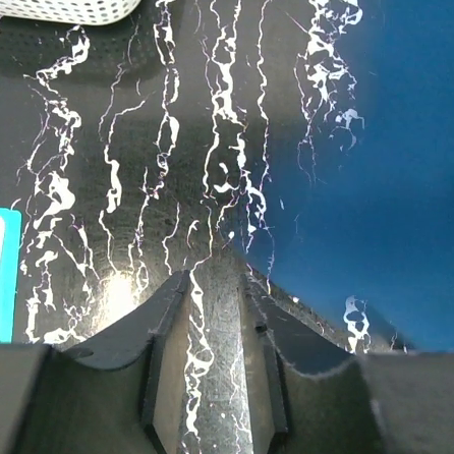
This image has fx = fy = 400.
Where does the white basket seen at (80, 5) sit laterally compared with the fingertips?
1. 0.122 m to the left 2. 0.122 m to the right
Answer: 1
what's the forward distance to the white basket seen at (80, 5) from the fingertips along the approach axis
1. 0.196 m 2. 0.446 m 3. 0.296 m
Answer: 3
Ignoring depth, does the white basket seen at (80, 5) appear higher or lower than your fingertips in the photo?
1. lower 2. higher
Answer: 2
